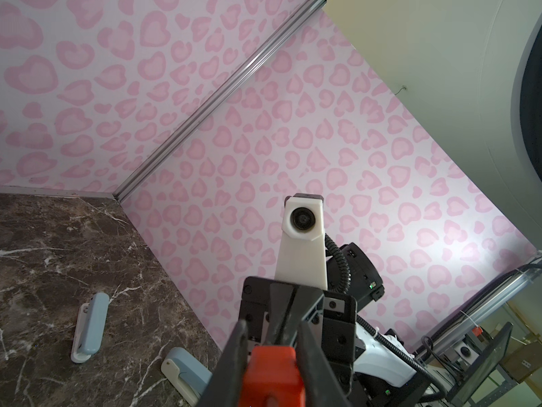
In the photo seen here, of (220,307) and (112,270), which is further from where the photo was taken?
(220,307)

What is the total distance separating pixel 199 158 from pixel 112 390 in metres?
0.620

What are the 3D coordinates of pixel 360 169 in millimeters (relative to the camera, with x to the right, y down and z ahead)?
(299, -105, 764)

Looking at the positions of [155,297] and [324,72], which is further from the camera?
[324,72]

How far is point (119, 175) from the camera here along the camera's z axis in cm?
75.9

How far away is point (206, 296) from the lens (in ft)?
2.661

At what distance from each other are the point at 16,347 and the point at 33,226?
9.58 inches

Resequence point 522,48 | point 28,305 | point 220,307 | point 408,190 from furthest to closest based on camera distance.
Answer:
point 522,48 > point 220,307 > point 408,190 > point 28,305

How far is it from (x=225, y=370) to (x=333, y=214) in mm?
740

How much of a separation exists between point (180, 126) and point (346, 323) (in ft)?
2.567

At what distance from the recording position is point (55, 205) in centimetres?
56.1

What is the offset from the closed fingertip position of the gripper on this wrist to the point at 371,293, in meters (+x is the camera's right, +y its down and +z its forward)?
(0.118, 0.048, 0.172)

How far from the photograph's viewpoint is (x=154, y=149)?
30.81 inches

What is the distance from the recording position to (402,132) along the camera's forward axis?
29.61 inches

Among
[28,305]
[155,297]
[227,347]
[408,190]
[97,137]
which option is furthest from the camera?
[408,190]

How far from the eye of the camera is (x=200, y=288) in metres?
0.814

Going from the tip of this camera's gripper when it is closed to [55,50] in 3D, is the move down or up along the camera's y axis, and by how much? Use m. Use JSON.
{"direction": "up", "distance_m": 0.300}

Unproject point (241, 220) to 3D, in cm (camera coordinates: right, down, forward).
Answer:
(-10.5, 5.6, 80.5)

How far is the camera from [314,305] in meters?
0.170

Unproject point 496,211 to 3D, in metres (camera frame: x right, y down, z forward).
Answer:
(0.706, 0.022, 0.714)

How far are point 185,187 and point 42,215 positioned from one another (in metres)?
0.381

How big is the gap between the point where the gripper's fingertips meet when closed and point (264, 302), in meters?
0.111

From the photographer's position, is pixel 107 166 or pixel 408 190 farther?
pixel 408 190

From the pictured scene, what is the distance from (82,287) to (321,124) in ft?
2.522

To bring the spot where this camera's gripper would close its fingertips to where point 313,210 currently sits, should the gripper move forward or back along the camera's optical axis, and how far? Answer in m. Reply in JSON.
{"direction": "forward", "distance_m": 0.104}

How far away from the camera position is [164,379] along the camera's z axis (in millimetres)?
508

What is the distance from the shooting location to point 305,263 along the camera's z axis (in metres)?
0.209
